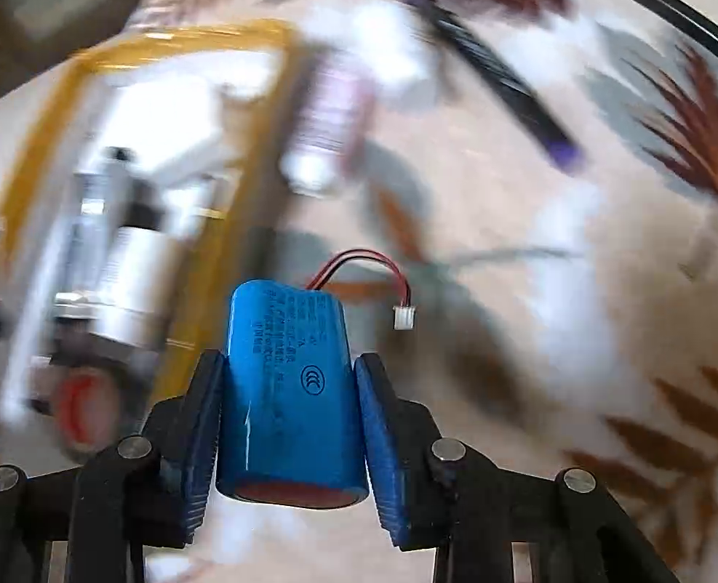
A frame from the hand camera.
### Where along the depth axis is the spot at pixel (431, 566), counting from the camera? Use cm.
From the viewpoint of this photo, the spot at pixel (431, 566) is 14.7 cm away.

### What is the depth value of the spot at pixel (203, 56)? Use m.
From the viewpoint of this photo, the spot at pixel (203, 56) is 0.248 m away.

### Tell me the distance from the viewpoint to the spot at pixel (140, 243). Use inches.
The camera is separated from the spot at pixel (140, 243) by 7.7 in.

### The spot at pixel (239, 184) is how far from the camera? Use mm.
The camera sees the spot at pixel (239, 184) at a depth of 191 mm.

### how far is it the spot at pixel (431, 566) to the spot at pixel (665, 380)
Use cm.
As the crow flies, the spot at pixel (431, 566) to the spot at pixel (665, 380) is 11.3 cm.

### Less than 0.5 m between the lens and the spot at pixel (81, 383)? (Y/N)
Y

